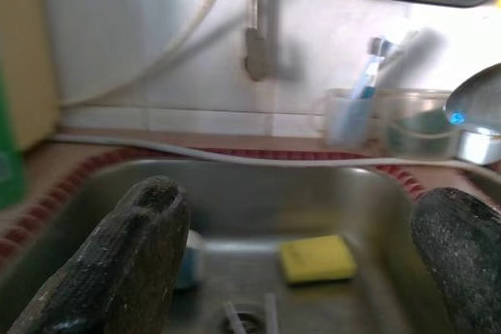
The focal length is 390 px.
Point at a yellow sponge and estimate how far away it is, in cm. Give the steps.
Location: (311, 259)
Edges: (282, 264), (351, 255)
Apparent span = sqrt((351 - 282)^2 + (264 - 255)^2) = 70 px
Real span ≈ 9.8 cm
Depth = focal length * real span / apparent span = 390 * 9.8 / 70 = 54.6 cm
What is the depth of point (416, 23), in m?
0.566
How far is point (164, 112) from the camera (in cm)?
59.3
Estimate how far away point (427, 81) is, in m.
0.600
